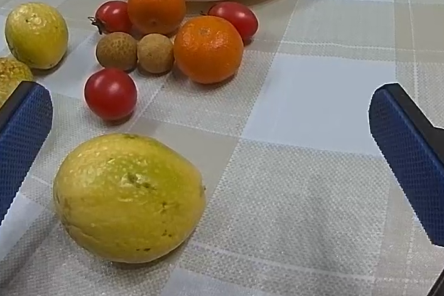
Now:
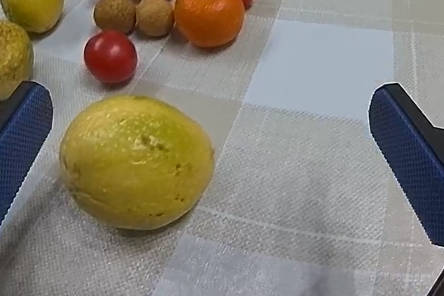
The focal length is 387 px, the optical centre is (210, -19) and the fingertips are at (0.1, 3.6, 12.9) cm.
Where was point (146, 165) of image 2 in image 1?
[133, 202]
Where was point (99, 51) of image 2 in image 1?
[99, 89]
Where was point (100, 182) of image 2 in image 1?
[89, 217]
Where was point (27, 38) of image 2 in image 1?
[30, 75]
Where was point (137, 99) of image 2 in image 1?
[128, 138]
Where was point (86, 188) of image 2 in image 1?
[76, 222]
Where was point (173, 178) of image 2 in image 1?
[159, 216]
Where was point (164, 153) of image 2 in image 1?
[151, 191]
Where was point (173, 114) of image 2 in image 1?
[164, 152]
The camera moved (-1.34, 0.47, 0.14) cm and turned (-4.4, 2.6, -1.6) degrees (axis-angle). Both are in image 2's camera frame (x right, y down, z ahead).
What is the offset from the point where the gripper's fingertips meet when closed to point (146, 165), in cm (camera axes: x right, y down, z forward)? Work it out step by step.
Match in image 1: (133, 202)
Lens distortion: too large to triangulate
Depth by eye ~ 12.7 cm
Right of the camera ~ -2.3 cm
Down from the camera ~ 6.6 cm
Offset = (right, down, depth) - fingertips = (-2.3, 6.6, 12.7) - (0.1, 3.6, 12.9) = (-2.4, 3.0, -0.2) cm
If I closed now, would that point be between the fingertips? no
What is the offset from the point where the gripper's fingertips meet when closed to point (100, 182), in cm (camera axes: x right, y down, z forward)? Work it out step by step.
Match in image 1: (89, 217)
Lens distortion: too large to triangulate
Depth by eye ~ 12.3 cm
Right of the camera ~ -4.0 cm
Down from the camera ~ 7.3 cm
Offset = (right, down, depth) - fingertips = (-4.0, 7.3, 12.3) - (0.1, 3.6, 12.9) = (-4.1, 3.7, -0.6) cm
If I closed now, would that point be between the fingertips? no
